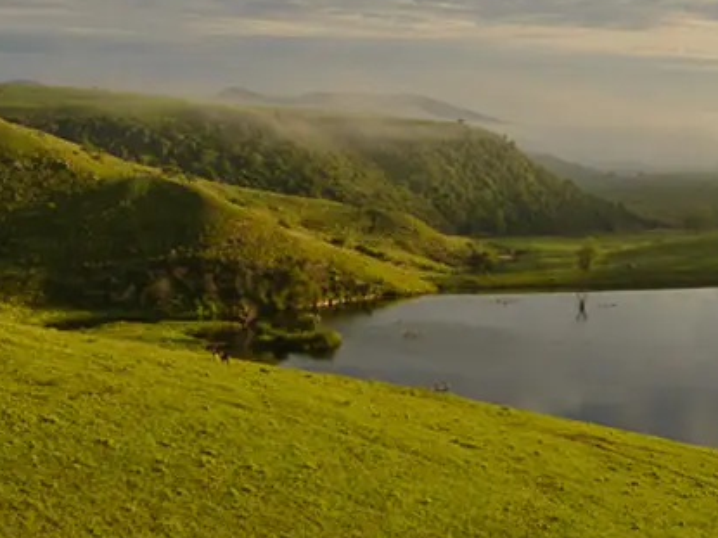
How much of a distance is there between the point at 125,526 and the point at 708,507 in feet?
104

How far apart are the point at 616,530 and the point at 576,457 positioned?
43.6ft

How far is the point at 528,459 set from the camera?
61.7 meters

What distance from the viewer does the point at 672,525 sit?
52665 mm

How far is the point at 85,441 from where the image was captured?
5226cm

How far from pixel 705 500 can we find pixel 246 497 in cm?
2690

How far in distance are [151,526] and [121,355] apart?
95.6 feet

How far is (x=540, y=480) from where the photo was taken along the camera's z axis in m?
57.7

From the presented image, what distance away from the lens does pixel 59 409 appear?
56062 millimetres

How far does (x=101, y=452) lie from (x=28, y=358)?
634 inches

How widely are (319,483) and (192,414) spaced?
10518mm

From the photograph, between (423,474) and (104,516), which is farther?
(423,474)

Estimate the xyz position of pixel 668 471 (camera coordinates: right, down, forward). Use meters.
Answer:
(20.48, 13.31, 63.13)

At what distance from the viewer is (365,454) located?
5786cm

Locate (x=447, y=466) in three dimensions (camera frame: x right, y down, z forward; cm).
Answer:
(554, 1117, 5806)

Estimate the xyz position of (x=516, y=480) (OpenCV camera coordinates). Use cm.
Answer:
(942, 1200, 5721)

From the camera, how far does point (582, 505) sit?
54.2 metres

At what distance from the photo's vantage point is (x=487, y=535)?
48.9m

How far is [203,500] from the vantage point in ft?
159
